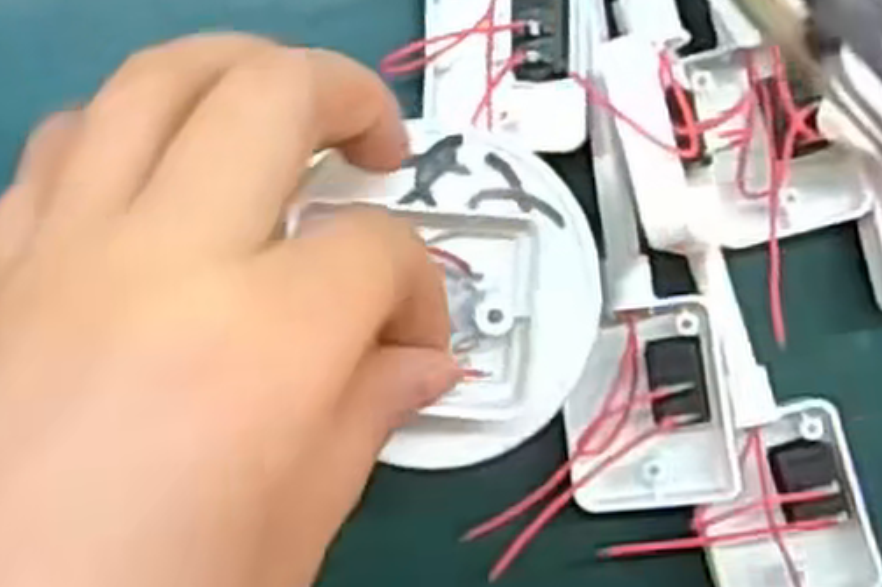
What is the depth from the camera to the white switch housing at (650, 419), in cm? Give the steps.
Opposite edges: (651, 303), (650, 513)
Actual span parallel to the image plane ~ 4.9 cm
Span in the image = sqrt((651 - 650)**2 + (513 - 303)**2) = 210 px
Focal length ~ 1360 px
Distance = focal length * actual span / span in the image = 1360 * 4.9 / 210 = 31.7 cm
